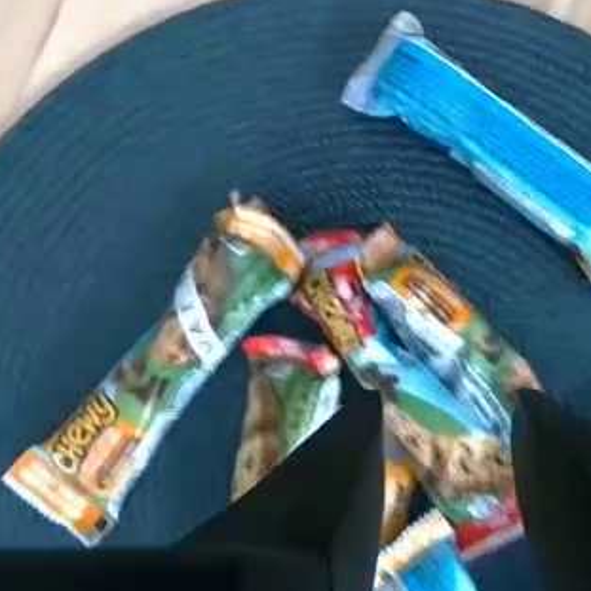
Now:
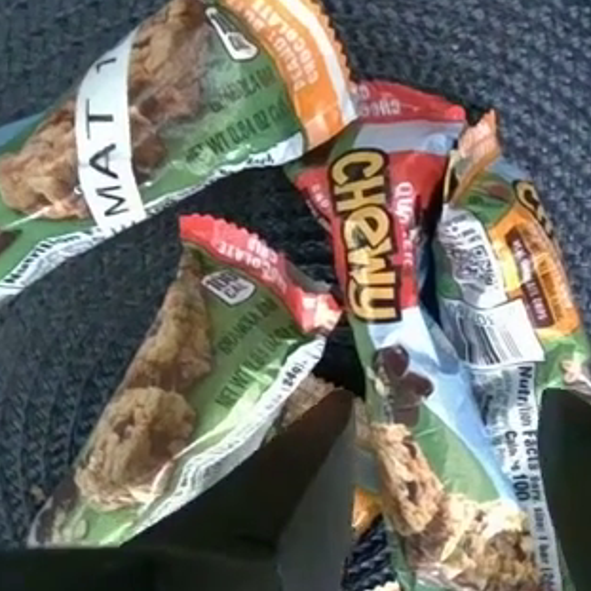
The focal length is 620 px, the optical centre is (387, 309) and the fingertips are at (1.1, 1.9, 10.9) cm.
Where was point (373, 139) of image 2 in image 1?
[320, 264]
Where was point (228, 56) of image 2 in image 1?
[237, 255]
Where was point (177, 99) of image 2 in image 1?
[220, 284]
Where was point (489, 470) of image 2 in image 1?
[456, 416]
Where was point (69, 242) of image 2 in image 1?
[192, 376]
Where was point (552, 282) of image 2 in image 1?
[442, 296]
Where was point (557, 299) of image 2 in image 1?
[450, 304]
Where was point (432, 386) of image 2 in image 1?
[399, 377]
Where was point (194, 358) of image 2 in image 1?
[272, 410]
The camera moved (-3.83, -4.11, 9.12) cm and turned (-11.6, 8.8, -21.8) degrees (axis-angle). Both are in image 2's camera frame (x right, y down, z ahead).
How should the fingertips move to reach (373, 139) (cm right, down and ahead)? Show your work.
Match in image 1: (320, 264)
Lens distortion: small
Corrected for the turn = (320, 264) rotated by (11.6, -8.8, 21.8) degrees = (267, 92)
Parallax in x = 267 - 373 = -106 px
Pixels from centre = 267 - 387 = -120 px
Depth = (focal length * move right - pixels from centre * move ahead) / parallax = (620 * (-3.83) - (-120) * 9.12) / (-106) = (-2374.6 - (-1094.4)) / (-106) = -1280.2 / (-106) = 12.1 cm
Right of the camera = (x - centre x) * depth / focal length = (373 - 387) * 12.1 / 620 = -0.3 cm
Down from the camera = (y - centre y) * depth / focal length = (139 - 309) * 12.1 / 620 = -3.3 cm
Offset = (right, down, depth) - fingertips = (-0.3, -3.3, 12.1) - (1.1, 1.9, 10.9) = (-1.4, -5.2, 1.2) cm
Between the fingers? no
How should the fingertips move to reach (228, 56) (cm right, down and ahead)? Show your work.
Match in image 1: (237, 255)
Lens distortion: small
Corrected for the turn = (237, 255) rotated by (11.6, -8.8, 21.8) degrees = (183, 44)
Parallax in x = 183 - 228 = -45 px
Pixels from centre = 183 - 387 = -204 px
Depth = (focal length * move right - pixels from centre * move ahead) / parallax = (620 * (-3.83) - (-204) * 9.12) / (-45) = (-2374.6 - (-1860.48)) / (-45) = -514.12 / (-45) = 11.4 cm
Right of the camera = (x - centre x) * depth / focal length = (228 - 387) * 11.4 / 620 = -2.9 cm
Down from the camera = (y - centre y) * depth / focal length = (56 - 309) * 11.4 / 620 = -4.7 cm
Offset = (right, down, depth) - fingertips = (-2.9, -4.7, 11.4) - (1.1, 1.9, 10.9) = (-4.0, -6.6, 0.5) cm
Between the fingers? no
